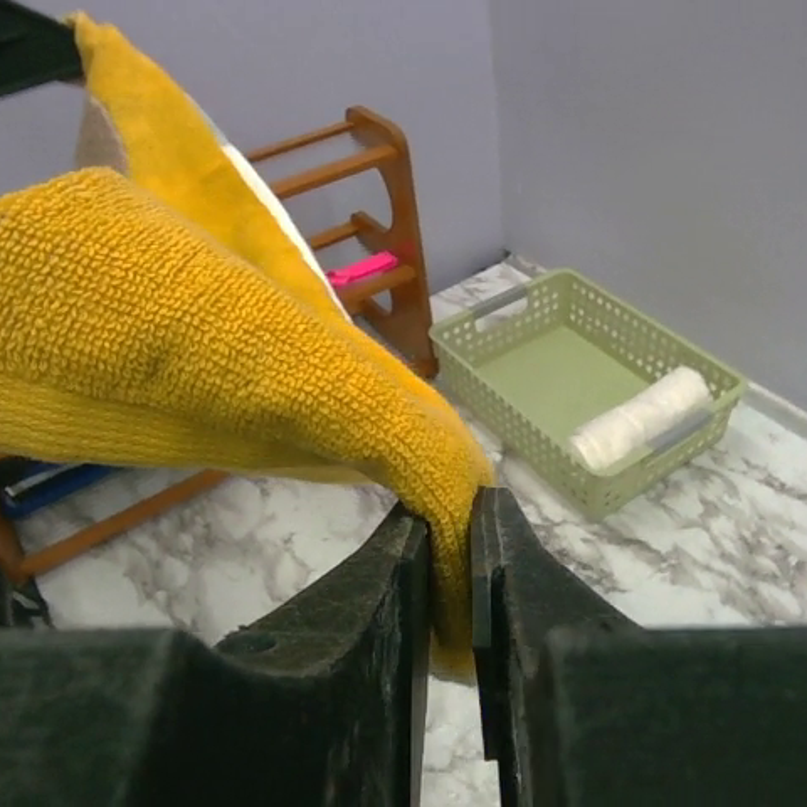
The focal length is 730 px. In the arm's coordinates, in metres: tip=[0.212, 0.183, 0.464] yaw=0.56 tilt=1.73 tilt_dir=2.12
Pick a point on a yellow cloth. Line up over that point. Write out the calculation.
Yellow cloth: pixel (152, 345)
Spot straight below the gripper: (457, 498)
Error right in the picture ≈ -0.056 m
Error up in the picture ≈ 0.012 m
Picture right, in the arm's axes = (cos(yaw), sin(yaw)) = (cos(0.56), sin(0.56)) = (0.847, 0.531)
Picture up, in the arm's axes = (-sin(yaw), cos(yaw)) = (-0.531, 0.847)
Move = error right * picture right + error up * picture up = -0.056 * (0.847, 0.531) + 0.012 * (-0.531, 0.847) = (-0.054, -0.020) m
Goal = tip + move = (0.212, 0.183) + (-0.054, -0.020) = (0.158, 0.163) m
Length of the move = sqrt((-0.054)^2 + (-0.020)^2) = 0.058 m
Lined up already (within 0.02 m)? 0.058 >= 0.02, so no
